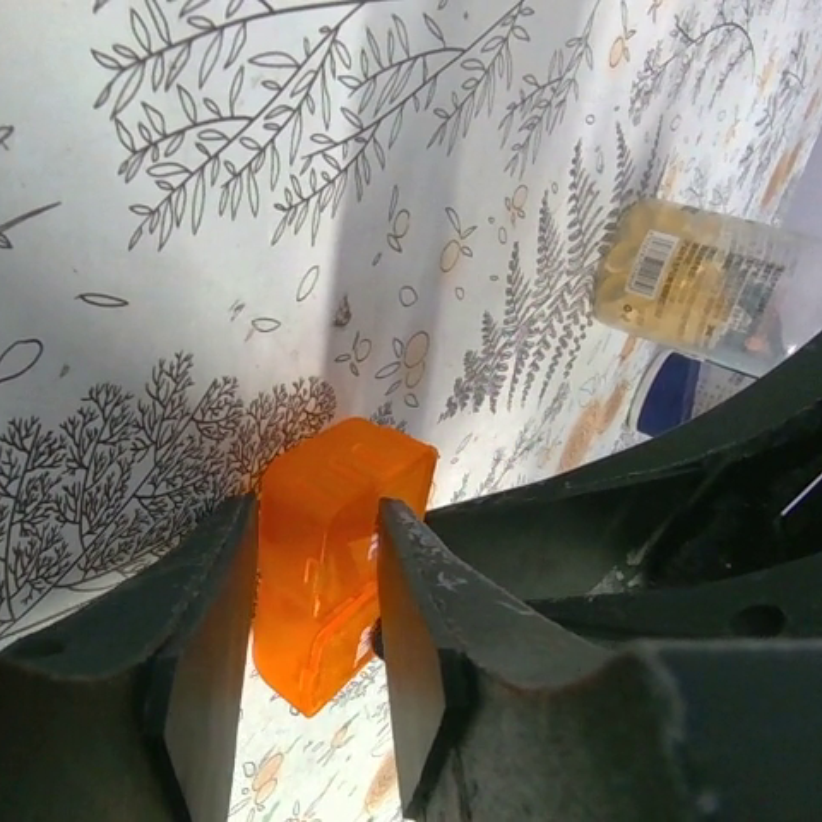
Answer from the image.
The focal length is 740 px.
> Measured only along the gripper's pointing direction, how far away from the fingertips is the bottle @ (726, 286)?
112 millimeters.
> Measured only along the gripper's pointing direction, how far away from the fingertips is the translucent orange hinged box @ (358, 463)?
8 millimeters.
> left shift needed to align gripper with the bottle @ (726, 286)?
No.
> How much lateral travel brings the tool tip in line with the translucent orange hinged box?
Right 9 millimeters.
